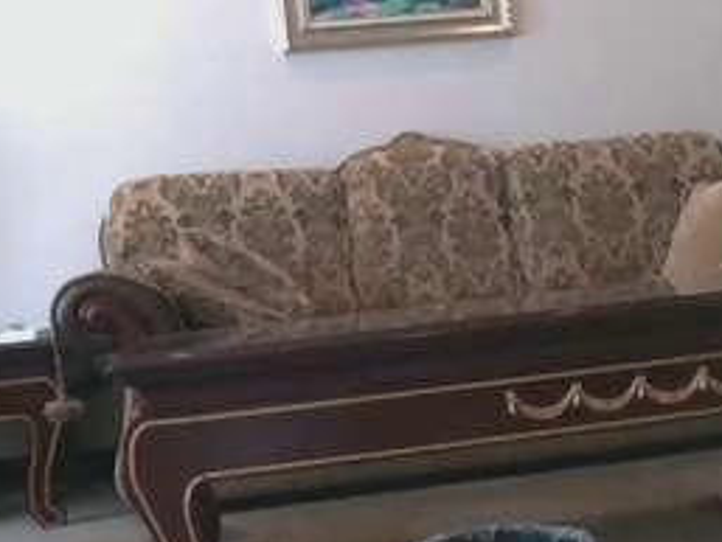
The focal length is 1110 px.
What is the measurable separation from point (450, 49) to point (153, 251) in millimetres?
1285

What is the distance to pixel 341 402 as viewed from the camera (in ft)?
5.70

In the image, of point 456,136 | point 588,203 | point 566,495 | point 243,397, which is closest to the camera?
point 243,397

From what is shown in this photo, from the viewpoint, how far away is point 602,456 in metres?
3.00

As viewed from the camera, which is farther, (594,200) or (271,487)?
(594,200)

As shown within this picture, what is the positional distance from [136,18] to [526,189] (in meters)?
1.42

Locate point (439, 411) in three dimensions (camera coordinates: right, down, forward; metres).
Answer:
(0.126, 0.226, 1.763)

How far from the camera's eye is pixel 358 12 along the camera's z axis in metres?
3.87

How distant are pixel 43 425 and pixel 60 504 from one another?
1.247 ft

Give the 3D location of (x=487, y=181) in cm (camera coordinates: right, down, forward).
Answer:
(41.2, -28.7, 365.7)

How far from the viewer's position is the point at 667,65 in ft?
13.23

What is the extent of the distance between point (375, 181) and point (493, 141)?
1.836 feet

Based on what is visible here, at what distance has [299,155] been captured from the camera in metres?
3.84

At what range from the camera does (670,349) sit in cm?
181.7

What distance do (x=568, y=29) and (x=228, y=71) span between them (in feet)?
3.94

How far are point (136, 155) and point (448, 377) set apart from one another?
2258mm

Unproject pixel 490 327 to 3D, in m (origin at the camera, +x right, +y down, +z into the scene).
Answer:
(0.202, 0.090, 1.734)

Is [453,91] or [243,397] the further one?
[453,91]

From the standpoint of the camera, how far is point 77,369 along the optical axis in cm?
290.5

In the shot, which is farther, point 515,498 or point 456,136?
point 456,136

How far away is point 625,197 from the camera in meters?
3.64

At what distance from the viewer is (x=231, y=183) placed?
11.574ft

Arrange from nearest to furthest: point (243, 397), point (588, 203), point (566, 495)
point (243, 397) < point (566, 495) < point (588, 203)
